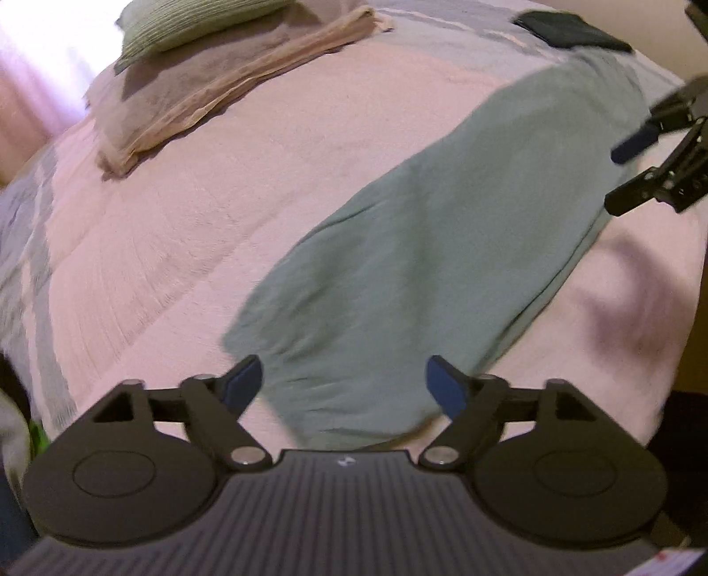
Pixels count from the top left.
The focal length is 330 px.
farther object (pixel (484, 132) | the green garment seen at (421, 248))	Pixel (484, 132)
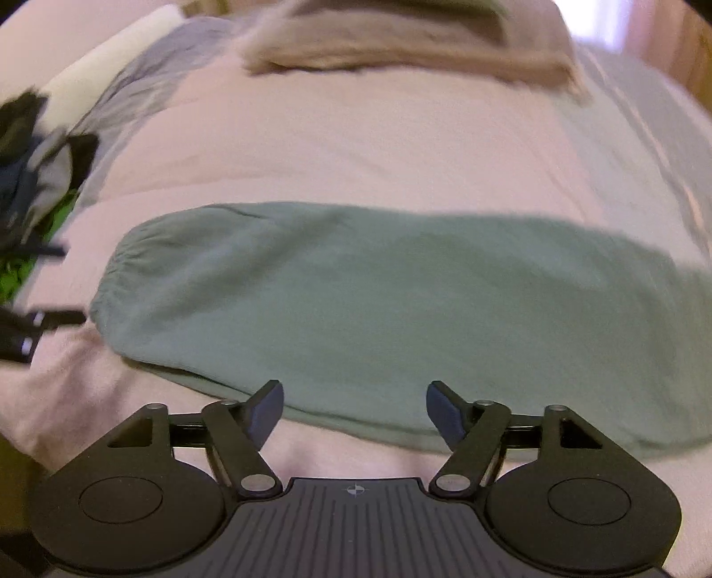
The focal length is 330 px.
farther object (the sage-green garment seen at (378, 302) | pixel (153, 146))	Pixel (153, 146)
